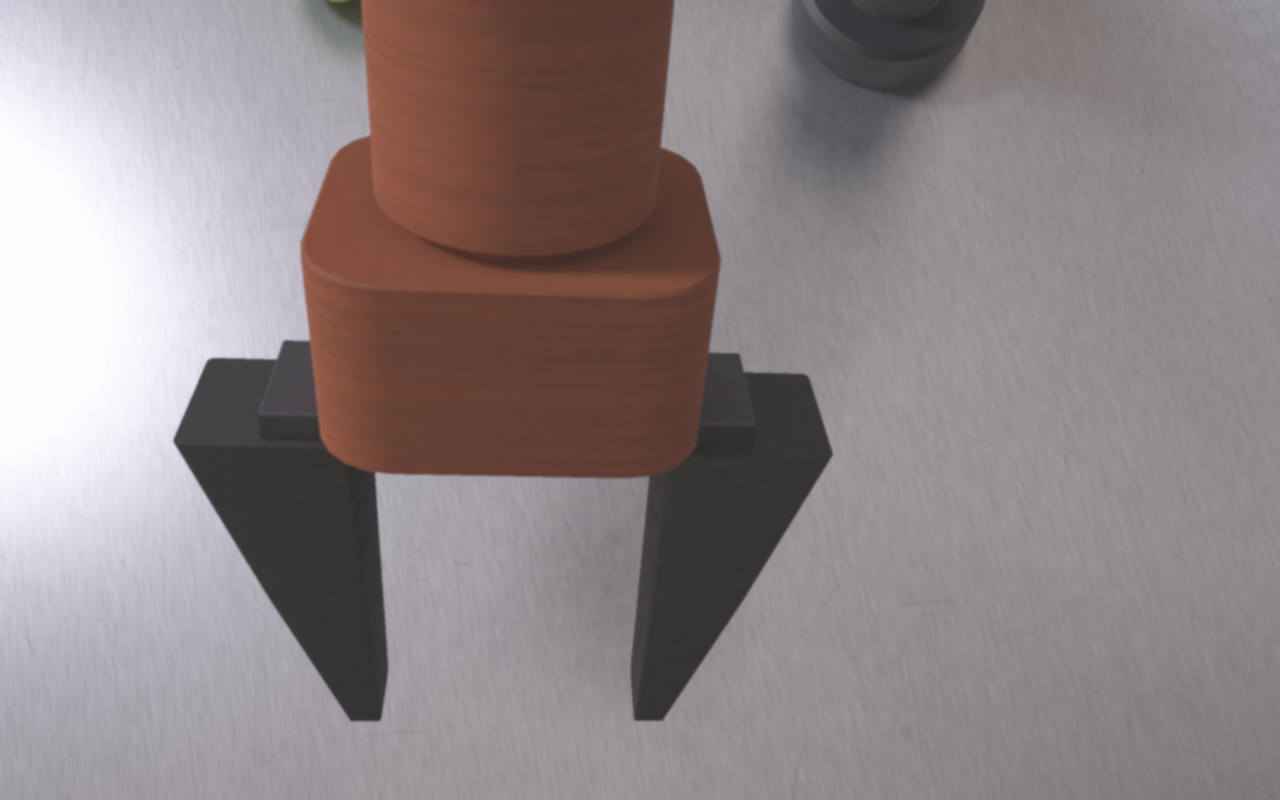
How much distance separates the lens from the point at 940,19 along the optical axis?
0.60 meters

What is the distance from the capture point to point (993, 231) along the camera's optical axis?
0.61 meters

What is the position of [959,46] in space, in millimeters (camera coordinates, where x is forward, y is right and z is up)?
(608, 171, 189)

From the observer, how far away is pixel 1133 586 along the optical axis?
563mm

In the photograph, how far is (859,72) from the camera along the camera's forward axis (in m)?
0.61

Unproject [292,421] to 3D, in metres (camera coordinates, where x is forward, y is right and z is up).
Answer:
(0.197, -0.060, -0.004)

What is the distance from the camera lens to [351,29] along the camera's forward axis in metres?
0.64

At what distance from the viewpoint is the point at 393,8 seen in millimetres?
153

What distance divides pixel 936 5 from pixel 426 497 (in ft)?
1.21

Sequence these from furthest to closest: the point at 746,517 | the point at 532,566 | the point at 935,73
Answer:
the point at 935,73 → the point at 532,566 → the point at 746,517

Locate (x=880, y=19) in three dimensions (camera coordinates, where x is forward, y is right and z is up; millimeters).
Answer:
(596, 126, 199)

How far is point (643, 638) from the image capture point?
0.24m

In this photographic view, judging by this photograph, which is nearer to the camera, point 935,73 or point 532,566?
point 532,566

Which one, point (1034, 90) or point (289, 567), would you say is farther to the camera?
point (1034, 90)

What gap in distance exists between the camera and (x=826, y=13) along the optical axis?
597 millimetres

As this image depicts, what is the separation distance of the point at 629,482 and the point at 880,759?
0.18 meters

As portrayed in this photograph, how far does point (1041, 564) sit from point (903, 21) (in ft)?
0.94

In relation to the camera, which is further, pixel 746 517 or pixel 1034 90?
pixel 1034 90

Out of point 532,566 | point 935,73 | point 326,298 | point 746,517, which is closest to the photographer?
point 326,298

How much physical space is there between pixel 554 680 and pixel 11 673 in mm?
266

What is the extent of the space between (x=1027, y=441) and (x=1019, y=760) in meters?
0.16

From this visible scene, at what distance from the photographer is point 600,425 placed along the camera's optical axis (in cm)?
18.1

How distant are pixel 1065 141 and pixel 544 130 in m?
0.53
